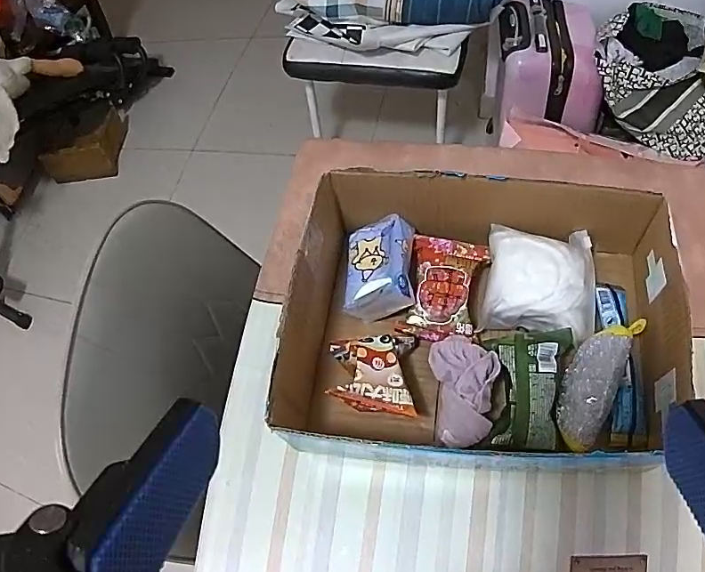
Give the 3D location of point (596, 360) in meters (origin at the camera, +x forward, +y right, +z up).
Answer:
(0.453, 0.217, -0.071)

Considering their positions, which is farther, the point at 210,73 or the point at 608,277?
the point at 210,73

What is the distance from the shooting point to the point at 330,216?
552mm

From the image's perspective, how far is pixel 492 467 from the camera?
454 millimetres

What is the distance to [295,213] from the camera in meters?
0.644

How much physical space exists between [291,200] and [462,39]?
766 mm

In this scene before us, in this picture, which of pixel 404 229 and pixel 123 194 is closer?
pixel 404 229

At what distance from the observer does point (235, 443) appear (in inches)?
20.80

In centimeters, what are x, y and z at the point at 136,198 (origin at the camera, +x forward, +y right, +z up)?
(168.9, -71.9, 27.1)

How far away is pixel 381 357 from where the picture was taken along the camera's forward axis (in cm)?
49.1

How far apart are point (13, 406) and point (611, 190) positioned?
1663 millimetres

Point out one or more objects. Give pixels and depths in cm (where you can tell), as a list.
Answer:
- blue tissue pack (378, 264): 54.4 cm
- green packet (528, 386): 45.4 cm
- lilac cloth (465, 390): 46.8 cm
- red snack bag (448, 291): 52.7 cm
- silvery mesh sponge (595, 382)

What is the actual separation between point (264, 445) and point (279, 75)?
64.14 inches

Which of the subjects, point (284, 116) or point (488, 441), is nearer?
point (488, 441)

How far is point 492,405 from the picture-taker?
479mm

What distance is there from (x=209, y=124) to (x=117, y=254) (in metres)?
1.409

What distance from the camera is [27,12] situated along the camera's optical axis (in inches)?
63.98

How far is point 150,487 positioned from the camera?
89 mm
